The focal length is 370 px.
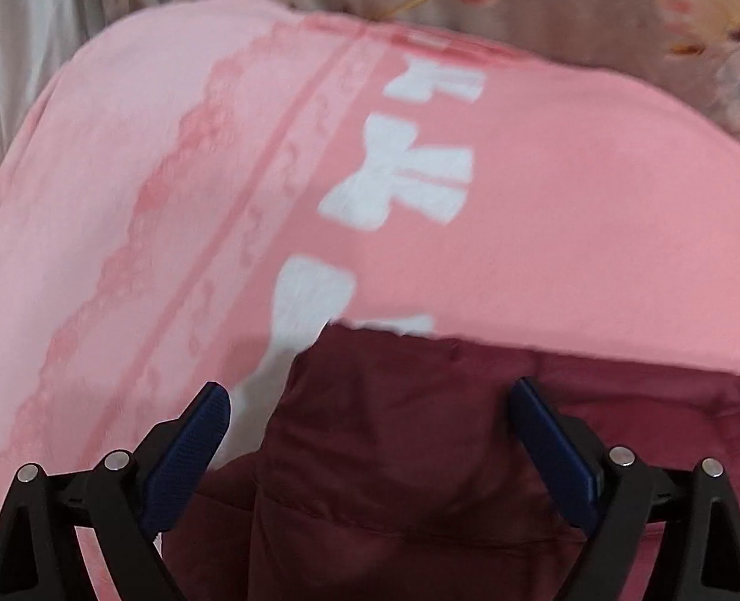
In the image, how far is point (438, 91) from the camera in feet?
0.95

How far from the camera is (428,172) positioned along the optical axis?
0.793ft

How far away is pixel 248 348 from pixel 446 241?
127 millimetres

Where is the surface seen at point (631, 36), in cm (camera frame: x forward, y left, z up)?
(24.8, -29.4, 28.6)

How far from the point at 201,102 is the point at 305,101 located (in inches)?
3.28

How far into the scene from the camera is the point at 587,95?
29.1 cm

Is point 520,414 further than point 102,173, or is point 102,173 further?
point 102,173

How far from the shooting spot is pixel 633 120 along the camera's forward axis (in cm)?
26.5

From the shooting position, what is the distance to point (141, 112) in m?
0.23

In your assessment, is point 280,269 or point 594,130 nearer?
point 280,269

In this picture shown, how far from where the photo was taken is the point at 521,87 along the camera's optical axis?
30.0cm

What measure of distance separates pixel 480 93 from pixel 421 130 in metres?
0.09

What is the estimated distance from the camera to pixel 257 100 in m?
0.24

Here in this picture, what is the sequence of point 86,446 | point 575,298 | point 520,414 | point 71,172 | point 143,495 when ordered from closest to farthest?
1. point 143,495
2. point 520,414
3. point 86,446
4. point 575,298
5. point 71,172

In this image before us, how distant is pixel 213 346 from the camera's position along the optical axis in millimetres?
178

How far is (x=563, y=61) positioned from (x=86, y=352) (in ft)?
1.75

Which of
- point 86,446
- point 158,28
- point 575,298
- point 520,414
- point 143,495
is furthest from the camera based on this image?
point 158,28

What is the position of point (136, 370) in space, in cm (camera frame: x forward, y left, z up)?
(16.9, 12.6, -4.0)

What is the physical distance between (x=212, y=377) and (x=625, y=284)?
24.7 centimetres

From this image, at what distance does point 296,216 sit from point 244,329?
0.262ft

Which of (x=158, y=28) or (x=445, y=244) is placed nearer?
(x=445, y=244)

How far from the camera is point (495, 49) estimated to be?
0.33 m

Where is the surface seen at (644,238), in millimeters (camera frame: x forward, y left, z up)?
(212, -202, 42)
